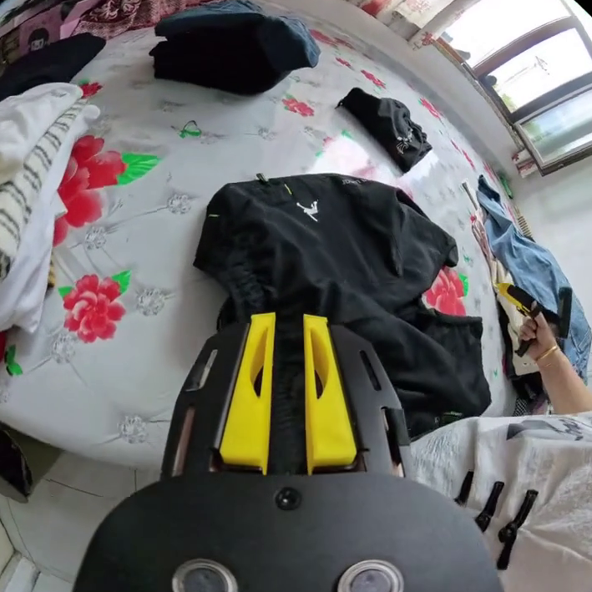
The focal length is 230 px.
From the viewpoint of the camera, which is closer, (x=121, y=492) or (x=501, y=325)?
(x=121, y=492)

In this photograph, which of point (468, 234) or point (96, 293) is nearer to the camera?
point (96, 293)

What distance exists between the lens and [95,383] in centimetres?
20.2

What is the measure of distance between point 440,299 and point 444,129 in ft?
4.492

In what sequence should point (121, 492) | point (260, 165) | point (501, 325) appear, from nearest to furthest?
point (121, 492) → point (260, 165) → point (501, 325)

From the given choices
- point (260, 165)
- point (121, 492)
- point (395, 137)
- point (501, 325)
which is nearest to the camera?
point (121, 492)

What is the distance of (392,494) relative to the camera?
4.2 centimetres

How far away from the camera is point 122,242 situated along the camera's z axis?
0.261 metres

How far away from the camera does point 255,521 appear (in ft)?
0.121

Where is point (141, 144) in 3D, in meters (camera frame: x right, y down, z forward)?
(-0.257, -0.261, 0.299)

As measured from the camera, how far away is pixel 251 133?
15.95 inches

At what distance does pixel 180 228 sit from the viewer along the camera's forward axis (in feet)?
0.991

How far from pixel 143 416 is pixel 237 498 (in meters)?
0.258

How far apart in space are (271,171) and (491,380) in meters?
0.902

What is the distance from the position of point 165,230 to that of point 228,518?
0.336m

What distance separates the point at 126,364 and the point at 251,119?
1.651ft

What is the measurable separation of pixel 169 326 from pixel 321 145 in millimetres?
492

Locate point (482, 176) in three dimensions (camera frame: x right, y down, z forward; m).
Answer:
(1.183, -0.789, 1.113)

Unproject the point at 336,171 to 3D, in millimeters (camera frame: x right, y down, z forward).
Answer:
(89, -274, 474)

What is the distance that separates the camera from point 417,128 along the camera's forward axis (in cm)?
68.1

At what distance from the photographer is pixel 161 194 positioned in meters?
0.299

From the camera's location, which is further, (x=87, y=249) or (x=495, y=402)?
(x=495, y=402)

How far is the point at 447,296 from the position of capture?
1.790 ft
